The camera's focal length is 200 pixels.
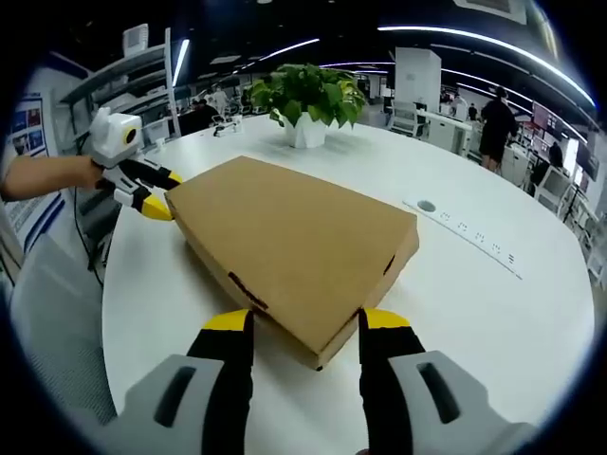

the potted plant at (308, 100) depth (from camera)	50 cm.
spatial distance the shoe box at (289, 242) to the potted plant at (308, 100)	52 cm.
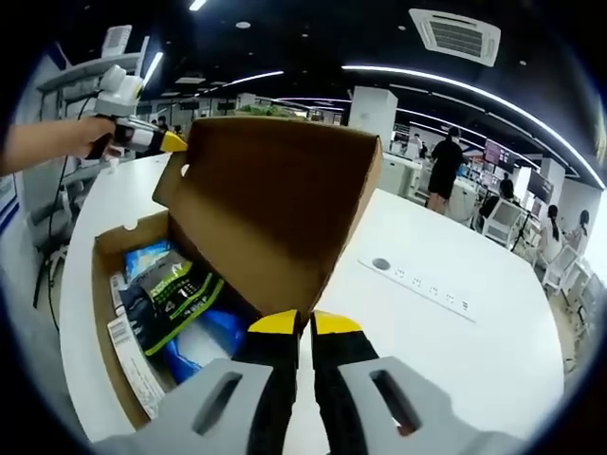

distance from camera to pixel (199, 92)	485 cm.
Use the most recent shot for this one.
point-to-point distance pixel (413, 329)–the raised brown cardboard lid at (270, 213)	27 cm.
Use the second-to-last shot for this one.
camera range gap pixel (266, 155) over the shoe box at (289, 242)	46 cm.
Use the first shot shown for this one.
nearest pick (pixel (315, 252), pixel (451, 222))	Pixel (315, 252).
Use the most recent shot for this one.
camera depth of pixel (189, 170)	28 cm.
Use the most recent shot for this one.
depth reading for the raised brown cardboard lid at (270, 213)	18 cm.
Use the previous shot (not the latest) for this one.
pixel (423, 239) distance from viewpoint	27 cm.
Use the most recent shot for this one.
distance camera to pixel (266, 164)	19 cm.
